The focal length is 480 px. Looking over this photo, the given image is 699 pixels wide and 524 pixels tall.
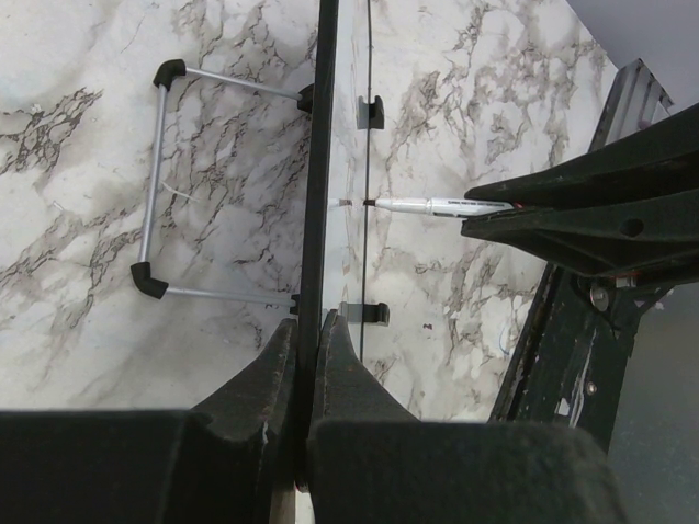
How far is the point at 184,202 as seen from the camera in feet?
0.985

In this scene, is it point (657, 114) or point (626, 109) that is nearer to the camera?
point (626, 109)

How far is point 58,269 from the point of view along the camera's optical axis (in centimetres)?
25.4

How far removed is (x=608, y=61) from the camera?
658mm

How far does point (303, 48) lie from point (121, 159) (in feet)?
0.579

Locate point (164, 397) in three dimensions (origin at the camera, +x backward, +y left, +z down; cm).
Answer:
(-26.9, 10.7, 7.8)

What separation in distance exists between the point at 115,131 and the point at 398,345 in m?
0.245

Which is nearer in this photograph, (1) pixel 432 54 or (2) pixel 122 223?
(2) pixel 122 223

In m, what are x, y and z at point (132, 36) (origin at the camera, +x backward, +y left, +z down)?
(-0.305, 0.142, -0.147)

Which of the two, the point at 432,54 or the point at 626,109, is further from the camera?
the point at 626,109

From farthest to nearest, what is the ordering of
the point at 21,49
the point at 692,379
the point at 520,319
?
1. the point at 692,379
2. the point at 520,319
3. the point at 21,49

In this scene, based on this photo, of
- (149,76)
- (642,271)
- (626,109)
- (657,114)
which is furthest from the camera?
(657,114)

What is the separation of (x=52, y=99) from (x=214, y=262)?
0.133 metres

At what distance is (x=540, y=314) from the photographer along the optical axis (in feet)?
1.517

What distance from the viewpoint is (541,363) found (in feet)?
1.460

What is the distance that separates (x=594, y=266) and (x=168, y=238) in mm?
246

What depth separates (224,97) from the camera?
33.1 cm

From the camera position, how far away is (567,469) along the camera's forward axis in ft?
0.111

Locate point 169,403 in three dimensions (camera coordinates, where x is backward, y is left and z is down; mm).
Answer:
(-269, 104, 82)

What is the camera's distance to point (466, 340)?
1.325ft

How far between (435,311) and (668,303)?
1.226ft

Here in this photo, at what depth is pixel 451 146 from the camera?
0.448 metres

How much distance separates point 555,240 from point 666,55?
592mm
